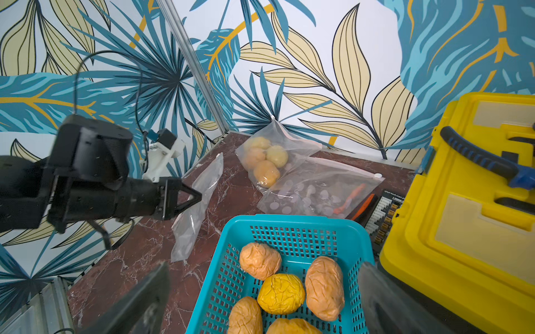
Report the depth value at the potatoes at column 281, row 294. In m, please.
0.322

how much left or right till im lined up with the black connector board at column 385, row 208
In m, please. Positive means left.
-0.264

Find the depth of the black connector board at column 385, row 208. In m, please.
0.408

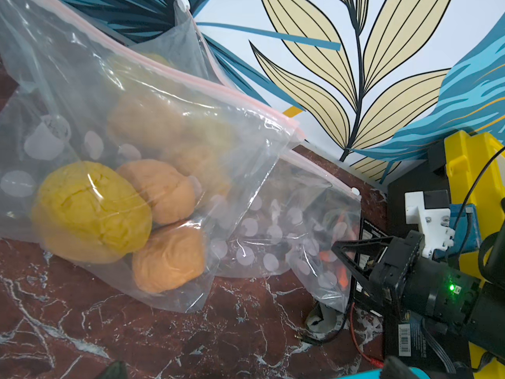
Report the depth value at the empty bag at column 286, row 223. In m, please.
0.403

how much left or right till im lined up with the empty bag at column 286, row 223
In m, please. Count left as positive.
-0.050

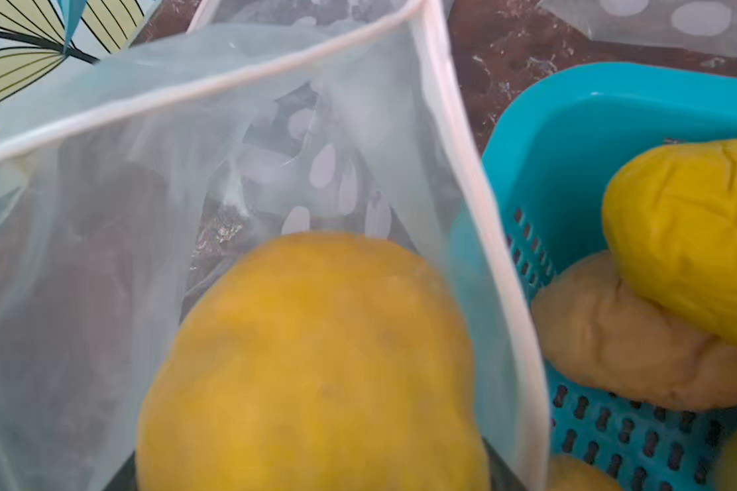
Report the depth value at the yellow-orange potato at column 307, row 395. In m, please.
0.070

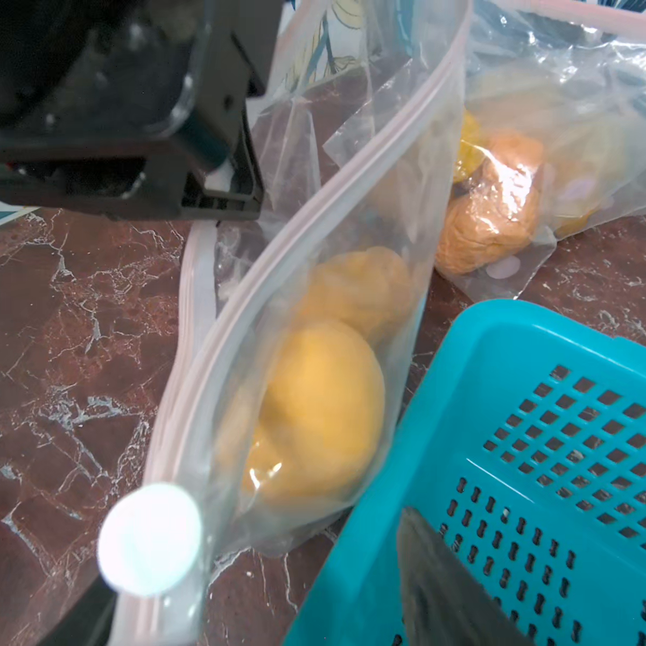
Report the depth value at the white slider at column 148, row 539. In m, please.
0.060

